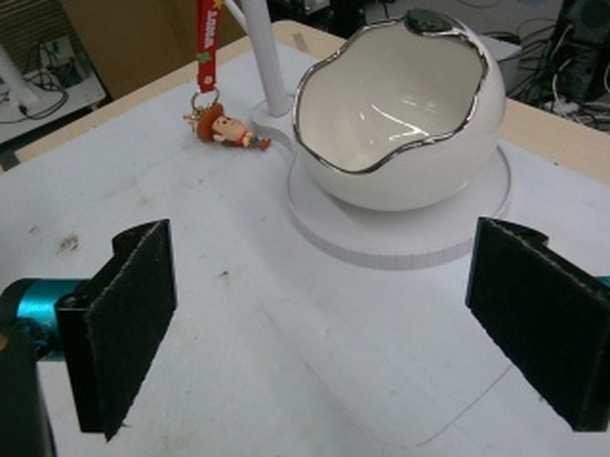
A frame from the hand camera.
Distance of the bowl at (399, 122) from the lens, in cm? around 32.6 centimeters
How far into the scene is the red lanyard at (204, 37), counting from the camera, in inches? around 13.1 inches
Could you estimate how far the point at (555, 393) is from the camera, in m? around 0.079 meters
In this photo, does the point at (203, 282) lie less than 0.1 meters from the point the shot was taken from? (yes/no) no
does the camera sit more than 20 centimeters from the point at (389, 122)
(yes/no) yes
